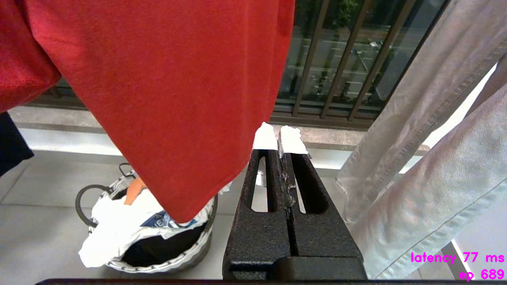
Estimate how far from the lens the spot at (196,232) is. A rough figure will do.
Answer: Around 75 cm.
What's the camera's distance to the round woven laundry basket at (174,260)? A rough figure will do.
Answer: 71 cm, roughly.
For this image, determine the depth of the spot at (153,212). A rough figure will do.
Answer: Around 72 cm.
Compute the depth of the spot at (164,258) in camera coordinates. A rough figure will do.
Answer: The camera is 74 cm from the spot at (164,258).
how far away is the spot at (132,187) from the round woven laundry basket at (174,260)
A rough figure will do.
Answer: Somewhere around 25 cm.
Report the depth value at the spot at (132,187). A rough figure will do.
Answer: It's roughly 78 cm from the lens.
